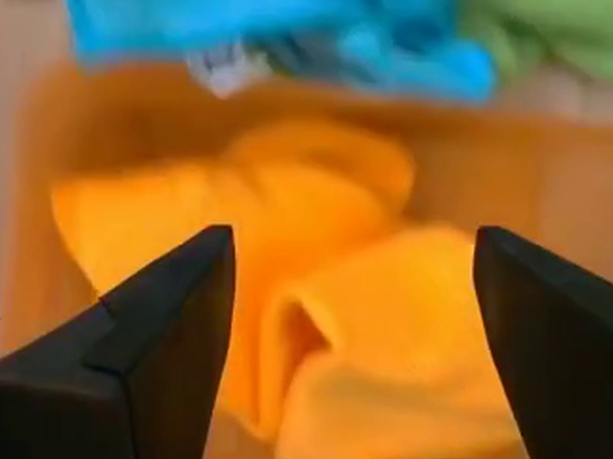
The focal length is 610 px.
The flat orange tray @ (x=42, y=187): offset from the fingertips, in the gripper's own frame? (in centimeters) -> left: 12.2 / down: 4.6 / forward: 13.8
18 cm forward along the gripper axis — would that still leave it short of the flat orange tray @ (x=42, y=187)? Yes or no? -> No.
